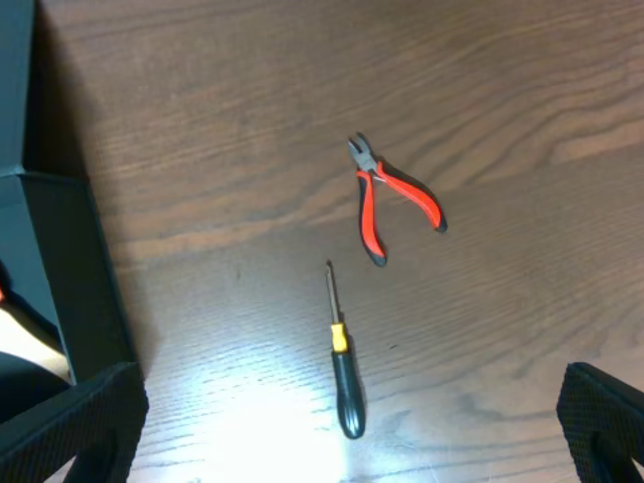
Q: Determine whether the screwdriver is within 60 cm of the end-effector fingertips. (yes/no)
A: Yes
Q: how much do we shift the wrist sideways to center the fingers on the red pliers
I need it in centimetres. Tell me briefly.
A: Estimate: 2.0 cm right.
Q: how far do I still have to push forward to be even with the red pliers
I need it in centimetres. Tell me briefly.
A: Roughly 28.5 cm ahead of the tips.
